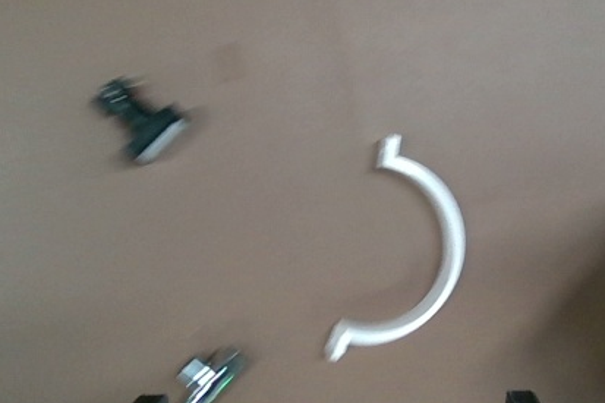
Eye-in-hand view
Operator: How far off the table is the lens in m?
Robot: It's 0.488 m up.
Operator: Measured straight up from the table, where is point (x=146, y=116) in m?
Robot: It's 0.018 m up.
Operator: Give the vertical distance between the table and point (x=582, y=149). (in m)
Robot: It's 0.000 m up.
